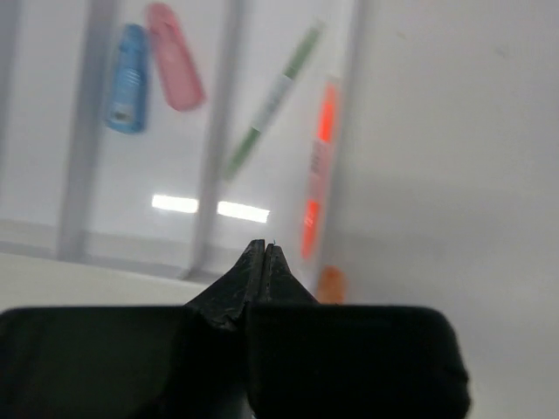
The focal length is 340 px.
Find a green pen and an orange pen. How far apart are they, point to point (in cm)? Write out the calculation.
Green pen: pixel (284, 82), depth ≈ 27.4 cm
Orange pen: pixel (323, 141), depth ≈ 27.3 cm
Gap in the image plane ≈ 5.7 cm
Depth gap = 27.4 − 27.3 = 0.1 cm
Total distance = √(gap in the image plane² + depth gap²) = √(5.7² + 0.1²) = 5.7 cm
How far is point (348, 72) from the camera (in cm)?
27.8
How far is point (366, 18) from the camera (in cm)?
27.8
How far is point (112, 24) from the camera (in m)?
0.277
